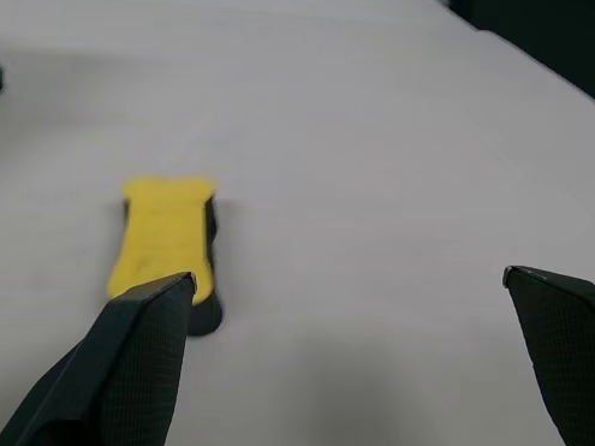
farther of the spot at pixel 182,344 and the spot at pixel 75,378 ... The spot at pixel 182,344.
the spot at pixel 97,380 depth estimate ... 6.1 centimeters.
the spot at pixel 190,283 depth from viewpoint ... 10.2 centimeters.
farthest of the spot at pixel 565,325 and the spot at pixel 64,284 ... The spot at pixel 64,284.
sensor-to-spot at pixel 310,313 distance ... 16.5 centimeters.
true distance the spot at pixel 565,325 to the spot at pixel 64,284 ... 15.7 centimeters.
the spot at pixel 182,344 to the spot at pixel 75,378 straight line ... 3.4 centimeters.
